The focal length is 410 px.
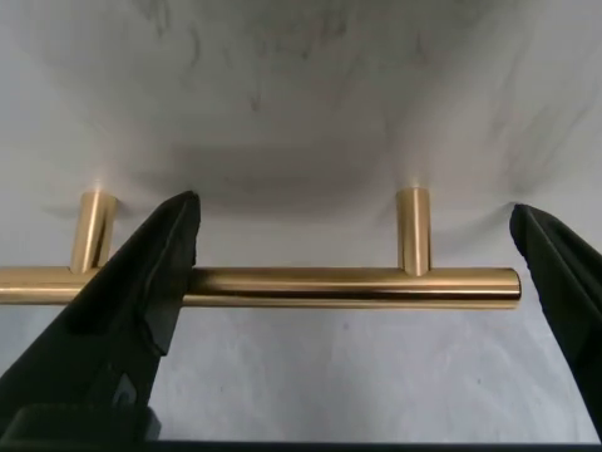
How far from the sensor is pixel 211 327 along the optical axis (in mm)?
502

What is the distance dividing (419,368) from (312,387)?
12.5 centimetres

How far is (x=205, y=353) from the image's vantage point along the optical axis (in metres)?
0.494

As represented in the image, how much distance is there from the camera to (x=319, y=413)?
1.533 ft

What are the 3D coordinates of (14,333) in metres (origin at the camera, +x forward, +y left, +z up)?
(0.527, 0.350, -0.132)

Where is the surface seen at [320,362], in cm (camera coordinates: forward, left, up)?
(48.0, -2.4, -15.9)

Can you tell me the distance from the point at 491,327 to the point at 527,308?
50 mm

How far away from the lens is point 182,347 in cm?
49.7

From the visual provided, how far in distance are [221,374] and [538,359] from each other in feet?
1.213

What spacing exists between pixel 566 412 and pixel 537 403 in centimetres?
3.4

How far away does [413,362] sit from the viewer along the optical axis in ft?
1.539

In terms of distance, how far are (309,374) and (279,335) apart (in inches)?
2.24

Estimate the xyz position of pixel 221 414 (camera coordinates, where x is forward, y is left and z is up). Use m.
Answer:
(0.476, 0.089, -0.216)

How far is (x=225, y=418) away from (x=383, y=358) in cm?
19.3

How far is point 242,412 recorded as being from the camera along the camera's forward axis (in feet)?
1.556

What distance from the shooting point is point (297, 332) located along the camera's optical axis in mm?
492

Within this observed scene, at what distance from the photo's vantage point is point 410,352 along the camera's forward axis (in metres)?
0.472

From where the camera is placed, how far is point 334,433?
0.454 metres
